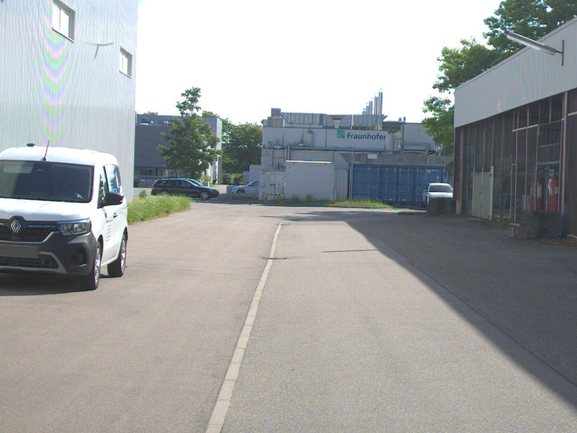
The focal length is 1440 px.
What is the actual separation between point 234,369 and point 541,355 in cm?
278

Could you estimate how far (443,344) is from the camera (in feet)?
44.0

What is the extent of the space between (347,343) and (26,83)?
24829 mm

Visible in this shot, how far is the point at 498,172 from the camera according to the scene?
5548cm

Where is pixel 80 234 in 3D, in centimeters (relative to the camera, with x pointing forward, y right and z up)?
(1763, -255, -22)

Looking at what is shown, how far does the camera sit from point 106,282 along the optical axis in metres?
18.2

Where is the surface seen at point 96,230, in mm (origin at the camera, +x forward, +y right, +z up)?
(17943, -2391, -169)

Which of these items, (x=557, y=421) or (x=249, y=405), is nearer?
(x=557, y=421)

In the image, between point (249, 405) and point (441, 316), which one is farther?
point (441, 316)

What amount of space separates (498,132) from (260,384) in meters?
46.1

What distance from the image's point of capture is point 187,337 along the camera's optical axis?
45.4 ft

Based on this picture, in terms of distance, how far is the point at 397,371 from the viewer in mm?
11598

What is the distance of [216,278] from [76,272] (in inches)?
181

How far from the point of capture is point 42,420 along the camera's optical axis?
355 inches

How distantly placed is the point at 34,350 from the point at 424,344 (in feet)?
11.9

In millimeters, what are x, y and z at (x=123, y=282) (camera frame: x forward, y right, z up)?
(19979, -2293, -912)

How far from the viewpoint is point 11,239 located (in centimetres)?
1771

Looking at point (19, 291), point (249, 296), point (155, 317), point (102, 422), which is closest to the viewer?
point (102, 422)

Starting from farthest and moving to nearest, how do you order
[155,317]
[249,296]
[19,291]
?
[249,296]
[19,291]
[155,317]

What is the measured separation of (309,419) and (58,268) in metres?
8.67

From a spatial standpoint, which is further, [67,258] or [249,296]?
[249,296]

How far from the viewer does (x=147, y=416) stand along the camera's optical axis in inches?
366

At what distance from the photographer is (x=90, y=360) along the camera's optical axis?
39.0 ft
